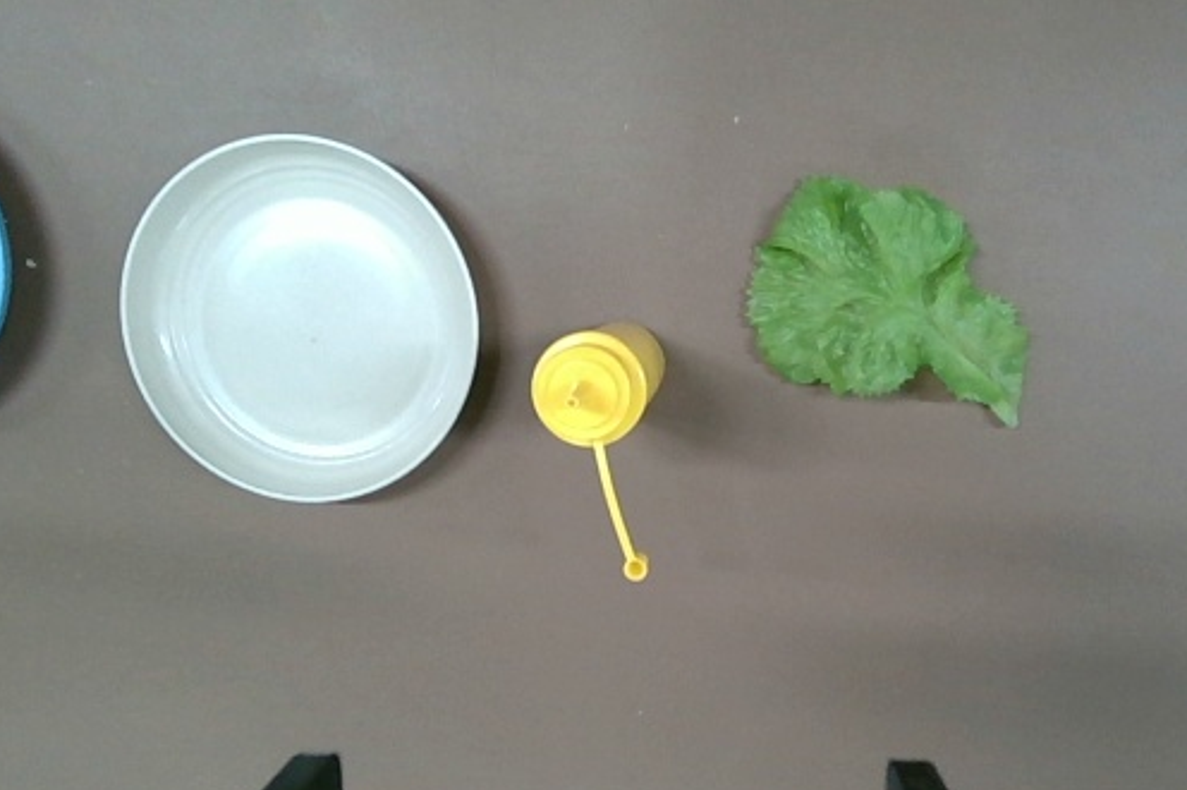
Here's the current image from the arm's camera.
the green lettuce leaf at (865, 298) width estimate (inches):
5.6
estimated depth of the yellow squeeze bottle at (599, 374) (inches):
14.5
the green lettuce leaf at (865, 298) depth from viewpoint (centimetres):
49.5
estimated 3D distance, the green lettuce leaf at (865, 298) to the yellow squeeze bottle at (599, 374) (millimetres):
189
